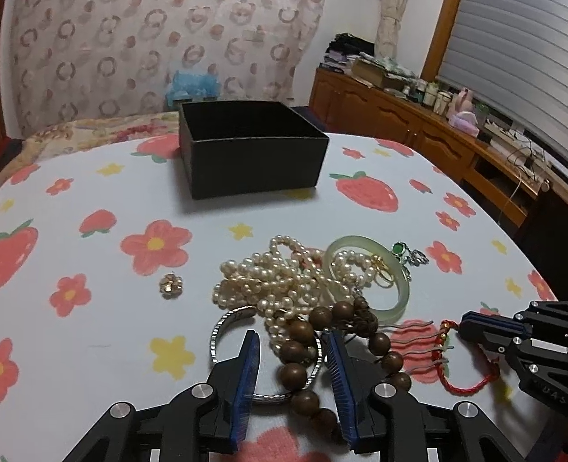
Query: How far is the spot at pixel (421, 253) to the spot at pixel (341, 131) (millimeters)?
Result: 1918 mm
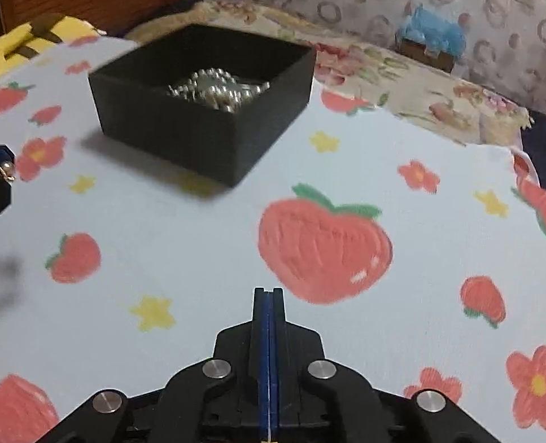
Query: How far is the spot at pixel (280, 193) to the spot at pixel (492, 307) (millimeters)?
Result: 153 mm
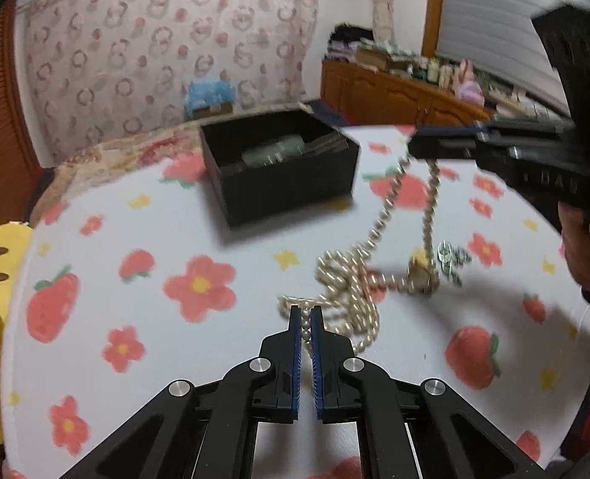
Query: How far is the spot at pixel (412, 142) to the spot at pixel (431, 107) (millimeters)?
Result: 1427 mm
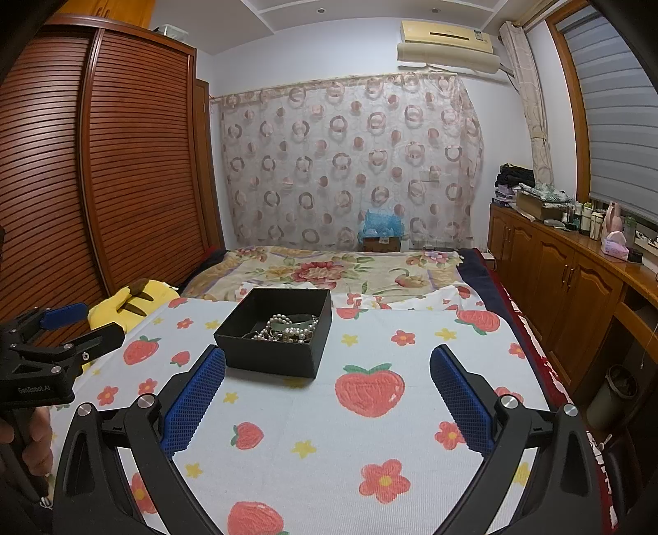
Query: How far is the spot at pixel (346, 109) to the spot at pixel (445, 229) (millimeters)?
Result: 1314 mm
